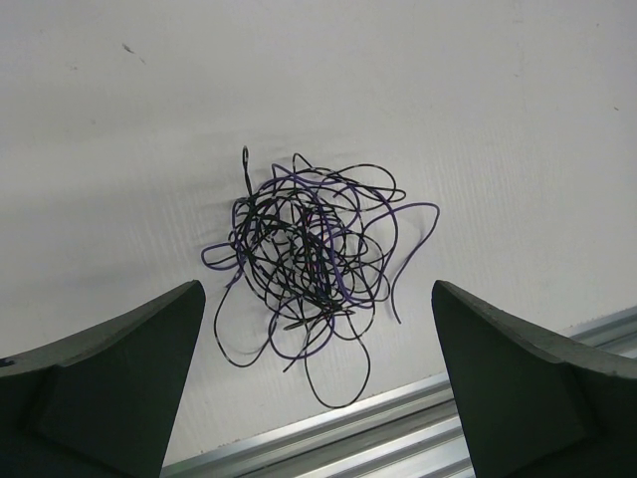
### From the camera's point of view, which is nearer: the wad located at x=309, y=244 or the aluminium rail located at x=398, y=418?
The wad.

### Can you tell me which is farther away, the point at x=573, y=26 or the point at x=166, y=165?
The point at x=573, y=26.

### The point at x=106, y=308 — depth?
Roughly 24.3 centimeters.

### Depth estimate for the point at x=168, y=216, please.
Roughly 25.0 centimeters.

